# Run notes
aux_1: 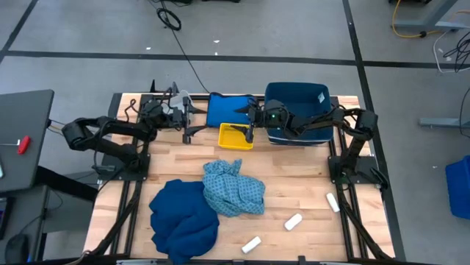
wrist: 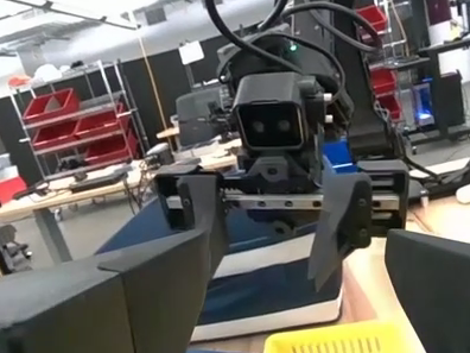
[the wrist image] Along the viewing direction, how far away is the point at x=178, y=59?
16 ft
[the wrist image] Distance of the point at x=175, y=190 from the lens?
1 ft
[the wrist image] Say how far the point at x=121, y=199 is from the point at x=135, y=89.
4 ft
